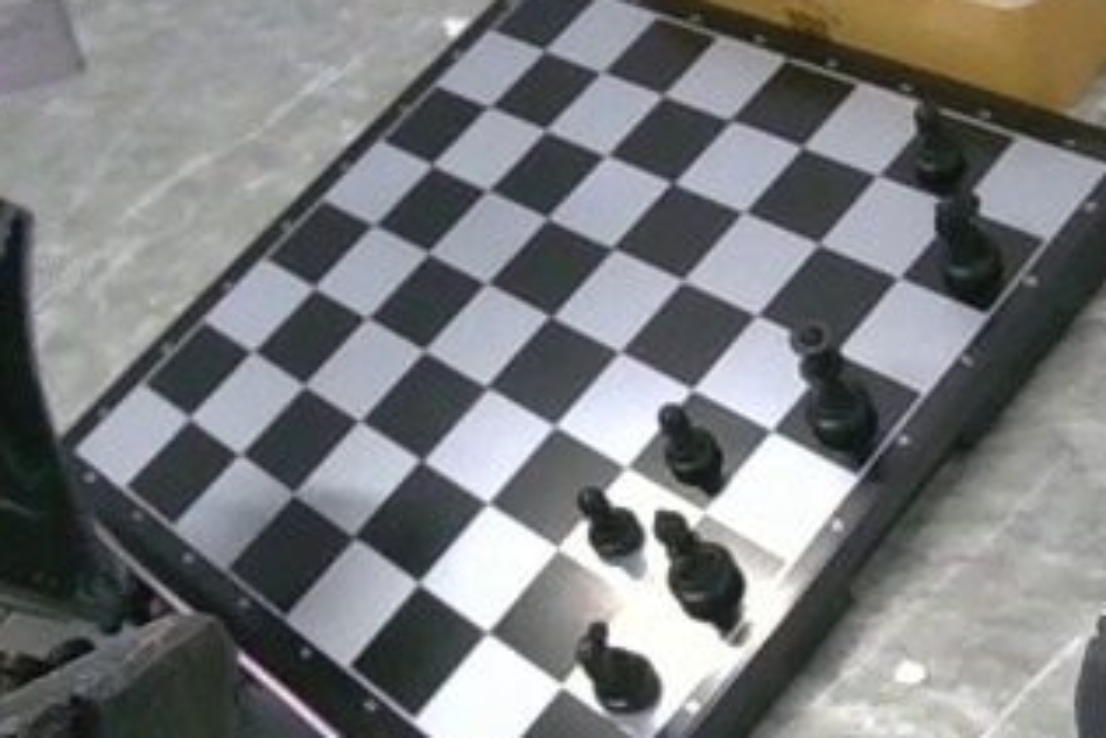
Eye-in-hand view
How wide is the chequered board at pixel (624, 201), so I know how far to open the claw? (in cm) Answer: 27.7 cm
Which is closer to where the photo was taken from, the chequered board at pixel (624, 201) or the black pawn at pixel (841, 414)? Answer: the black pawn
